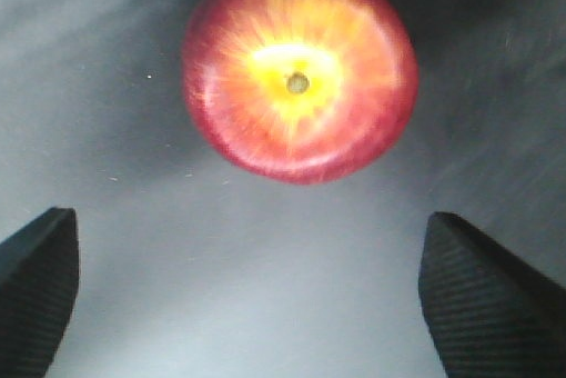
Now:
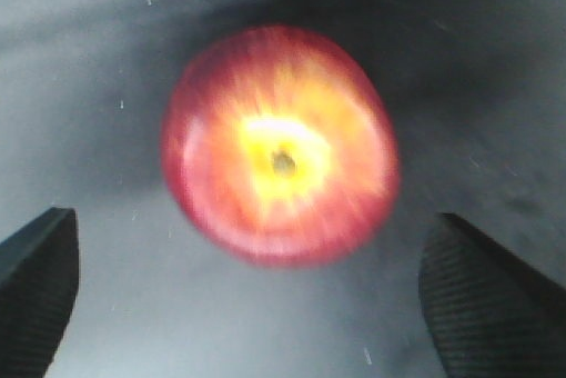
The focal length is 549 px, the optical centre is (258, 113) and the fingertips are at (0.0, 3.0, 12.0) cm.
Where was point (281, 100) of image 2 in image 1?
[278, 23]
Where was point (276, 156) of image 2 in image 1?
[289, 76]
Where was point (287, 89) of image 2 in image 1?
[282, 10]
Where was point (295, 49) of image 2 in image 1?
out of view
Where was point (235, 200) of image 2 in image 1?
[260, 127]
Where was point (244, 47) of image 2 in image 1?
out of view
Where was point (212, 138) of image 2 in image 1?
[224, 75]
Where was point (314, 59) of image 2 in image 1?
out of view
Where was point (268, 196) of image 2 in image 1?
[290, 115]
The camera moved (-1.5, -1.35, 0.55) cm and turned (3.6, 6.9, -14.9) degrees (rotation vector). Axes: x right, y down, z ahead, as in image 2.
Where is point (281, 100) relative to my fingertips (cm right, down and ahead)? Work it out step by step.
Same point in image 1: (278, 23)
Lens distortion: small
Without the rotation = (278, 23) rotated by (-3.6, -6.9, 14.9) degrees = (231, 57)
Parallax in x = 231 − 281 = -50 px
Pixels from centre = 231 − 258 = -27 px
Depth = (focal length × move right − pixels from centre × move ahead) ÷ parallax = (549 × (-1.5) − (-27) × 0.55) ÷ (-50) = (-823.5 − (-14.85)) ÷ (-50) = -808.65 ÷ (-50) = 16.2 cm
Right of the camera = (x − centre x) × depth ÷ focal length = (281 − 258) × 16.2 ÷ 549 = 0.7 cm
Down from the camera = (y − centre y) × depth ÷ focal length = (100 − 113) × 16.2 ÷ 549 = -0.4 cm
Offset = (right, down, depth) − fingertips = (0.7, -0.4, 16.2) − (0.0, 3.0, 12.0) = (0.7, -3.4, 4.2) cm
Between the fingers? no
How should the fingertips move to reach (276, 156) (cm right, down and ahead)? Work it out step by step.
Same point in image 1: (289, 76)
Lens distortion: small
Without the rotation = (289, 76) rotated by (-3.6, -6.9, 14.9) degrees = (228, 111)
Parallax in x = 228 − 276 = -48 px
Pixels from centre = 228 − 258 = -30 px
Depth = (focal length × move right − pixels from centre × move ahead) ÷ parallax = (549 × (-1.5) − (-30) × 0.55) ÷ (-48) = (-823.5 − (-16.5)) ÷ (-48) = -807 ÷ (-48) = 16.8 cm
Right of the camera = (x − centre x) × depth ÷ focal length = (276 − 258) × 16.8 ÷ 549 = 0.6 cm
Down from the camera = (y − centre y) × depth ÷ focal length = (156 − 113) × 16.8 ÷ 549 = 1.3 cm
Offset = (right, down, depth) − fingertips = (0.6, 1.3, 16.8) − (0.0, 3.0, 12.0) = (0.6, -1.7, 4.8) cm
Between the fingers? no
